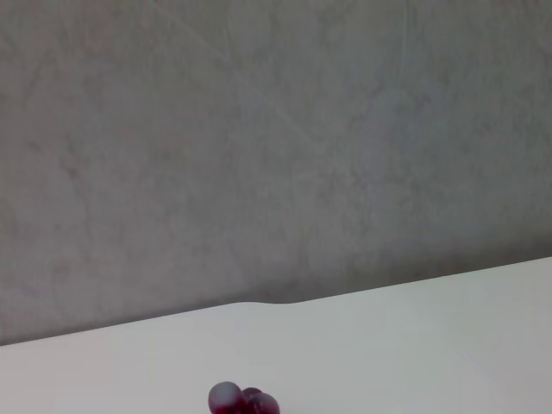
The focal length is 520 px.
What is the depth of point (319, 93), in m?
0.473
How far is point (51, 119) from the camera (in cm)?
45.1
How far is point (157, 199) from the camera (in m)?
0.480
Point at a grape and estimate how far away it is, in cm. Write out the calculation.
Position in the image: (227, 400)
Endpoints: (209, 397), (243, 397)
Size in the image = 243 - 209 = 34 px
True size ≈ 1.6 cm
Depth = focal length * true size / size in the image = 520 * 1.6 / 34 = 24.5 cm
